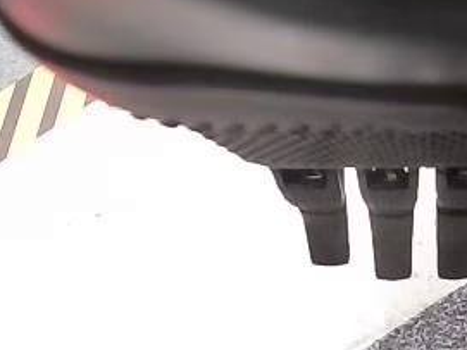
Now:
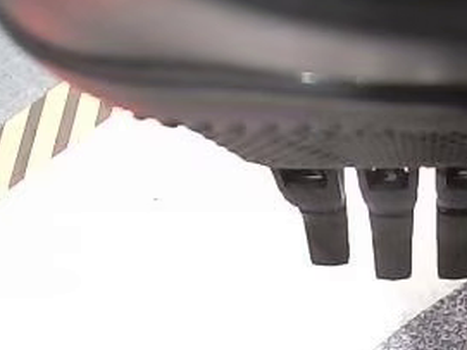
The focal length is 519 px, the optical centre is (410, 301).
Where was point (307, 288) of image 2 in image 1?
[255, 314]
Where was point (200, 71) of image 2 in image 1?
on the gripper
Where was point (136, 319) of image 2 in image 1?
[71, 343]
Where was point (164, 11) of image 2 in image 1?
on the gripper
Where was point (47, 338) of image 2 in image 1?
out of view
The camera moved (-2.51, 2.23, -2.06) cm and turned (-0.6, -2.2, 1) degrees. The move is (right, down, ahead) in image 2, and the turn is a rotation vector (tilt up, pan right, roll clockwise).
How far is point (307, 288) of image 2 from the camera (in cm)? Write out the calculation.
Same point in image 1: (255, 314)
Lens distortion: small
Without the rotation = (255, 314) rotated by (0.6, 2.2, -1) degrees = (277, 311)
Disparity in x = 277 − 307 = -30 px
Pixels from centre = 277 − 410 = -133 px
Depth = (focal length × move right − pixels from centre × move ahead) ÷ disparity = (519 × (-2.51) − (-133) × (-2.06)) ÷ (-30) = (-1302.69 − 273.98) ÷ (-30) = -1576.67 ÷ (-30) = 52.6 cm
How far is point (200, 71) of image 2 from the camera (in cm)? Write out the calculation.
Same point in image 1: it moves with the camera, so can't triangulate
Depth ≈ 6.1 cm
